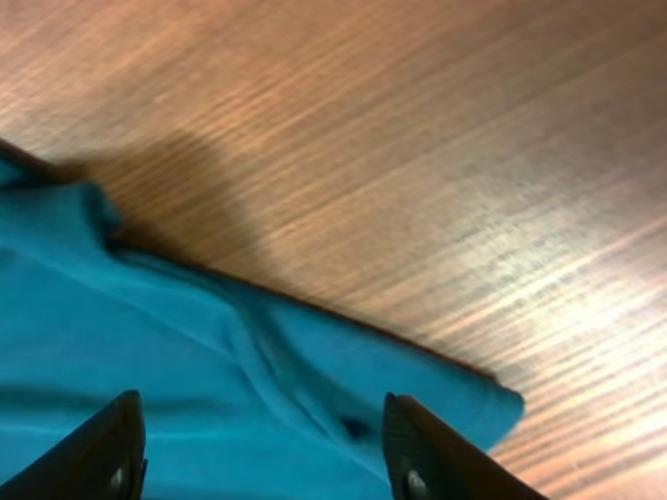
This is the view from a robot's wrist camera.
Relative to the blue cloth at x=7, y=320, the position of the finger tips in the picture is lower.
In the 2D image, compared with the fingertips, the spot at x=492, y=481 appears lower.
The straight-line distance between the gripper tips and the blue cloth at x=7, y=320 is 17.6 centimetres.
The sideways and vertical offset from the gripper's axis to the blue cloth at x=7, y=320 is 12.9 centimetres to the left and 5.0 centimetres down.
